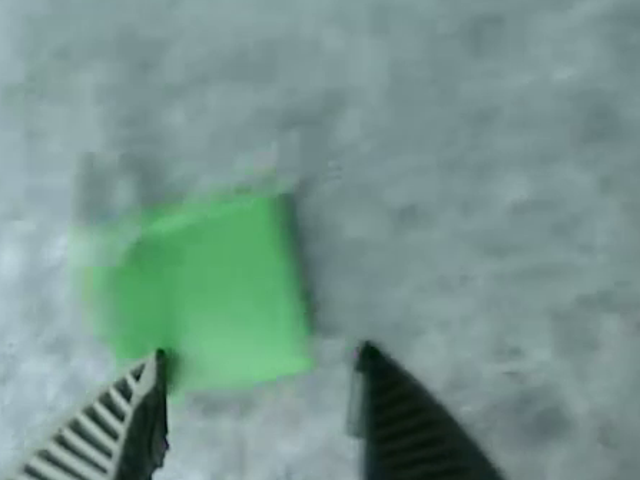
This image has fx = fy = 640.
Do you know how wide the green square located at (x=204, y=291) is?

4.0 centimetres.

